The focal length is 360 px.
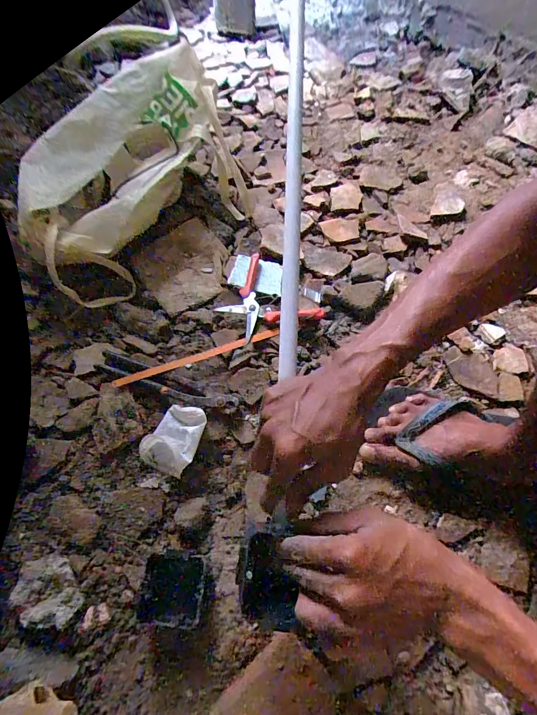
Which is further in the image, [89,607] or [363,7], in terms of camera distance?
[363,7]

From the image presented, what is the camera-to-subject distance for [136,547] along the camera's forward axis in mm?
443

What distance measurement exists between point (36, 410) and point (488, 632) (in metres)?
0.564

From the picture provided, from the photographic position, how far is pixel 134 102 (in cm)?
59.9

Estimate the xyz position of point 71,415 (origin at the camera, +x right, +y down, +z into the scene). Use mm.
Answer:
(-281, 83, 507)

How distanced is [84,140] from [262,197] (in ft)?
1.038

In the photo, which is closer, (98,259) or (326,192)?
(98,259)

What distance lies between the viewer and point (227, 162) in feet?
2.273

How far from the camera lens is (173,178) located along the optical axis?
1.973 feet

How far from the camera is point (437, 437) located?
457 millimetres

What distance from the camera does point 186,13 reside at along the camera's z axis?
3.372 ft

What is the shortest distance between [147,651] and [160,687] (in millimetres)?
36

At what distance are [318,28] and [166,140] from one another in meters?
0.654

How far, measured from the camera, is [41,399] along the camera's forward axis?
0.523 m

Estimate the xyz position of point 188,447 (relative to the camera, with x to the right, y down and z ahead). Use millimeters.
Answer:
(-104, 118, 464)

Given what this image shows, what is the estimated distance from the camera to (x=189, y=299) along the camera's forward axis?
1.957 ft

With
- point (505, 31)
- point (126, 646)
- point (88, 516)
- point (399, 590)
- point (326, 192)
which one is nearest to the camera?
point (399, 590)

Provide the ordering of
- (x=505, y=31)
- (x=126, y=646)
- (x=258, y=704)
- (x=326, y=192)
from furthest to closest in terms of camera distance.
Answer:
1. (x=505, y=31)
2. (x=326, y=192)
3. (x=126, y=646)
4. (x=258, y=704)

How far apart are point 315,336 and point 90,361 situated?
35.1cm

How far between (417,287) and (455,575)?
22.7cm

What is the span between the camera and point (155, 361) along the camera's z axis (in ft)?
1.808

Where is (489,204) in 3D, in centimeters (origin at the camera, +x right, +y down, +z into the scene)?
(45.1, -31.3, 72.6)

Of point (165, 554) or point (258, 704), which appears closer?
point (258, 704)
